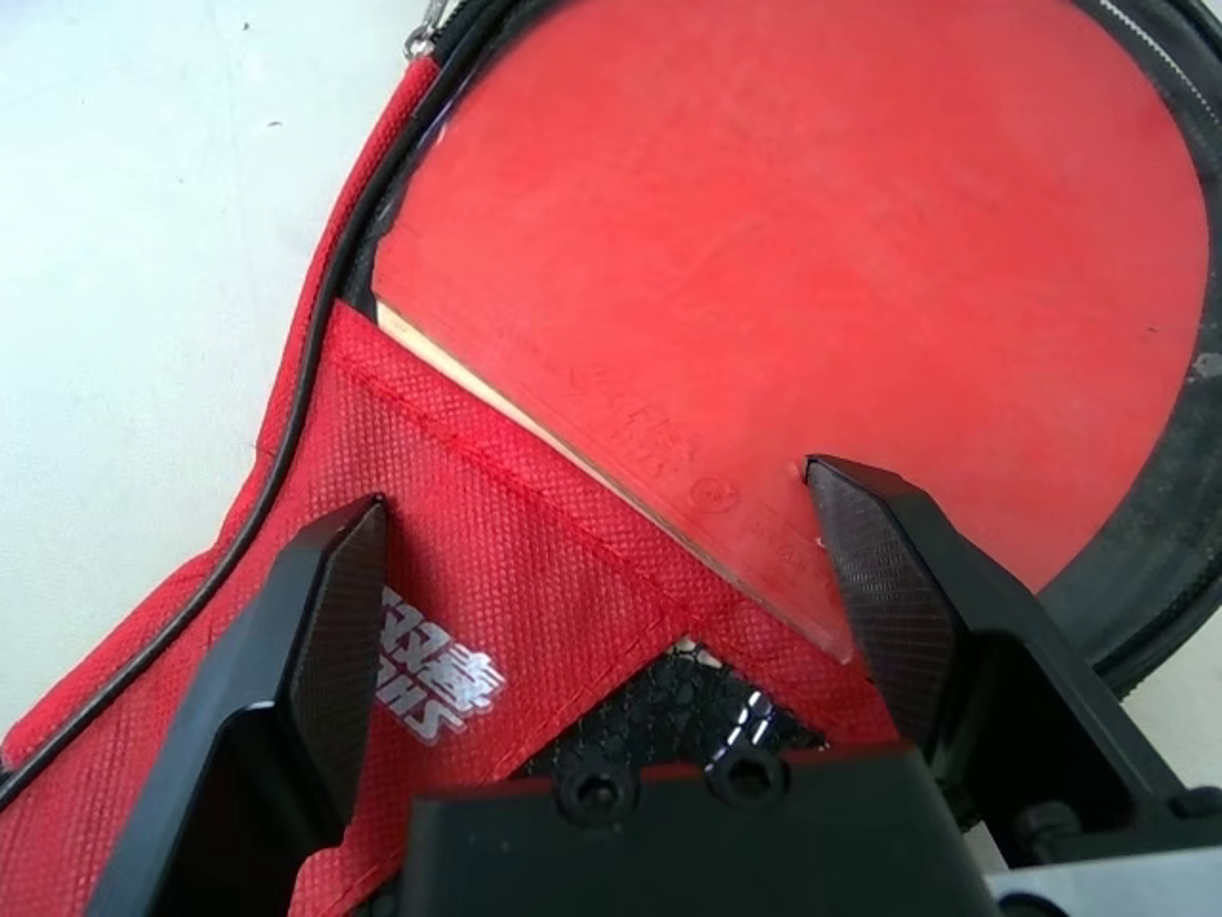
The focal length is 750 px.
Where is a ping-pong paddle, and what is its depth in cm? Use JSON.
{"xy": [820, 251], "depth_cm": 16.5}
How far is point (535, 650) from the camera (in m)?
0.142
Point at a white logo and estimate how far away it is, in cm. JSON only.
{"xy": [440, 669], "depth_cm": 14.2}
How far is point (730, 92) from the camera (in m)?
0.168
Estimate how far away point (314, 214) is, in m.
0.177
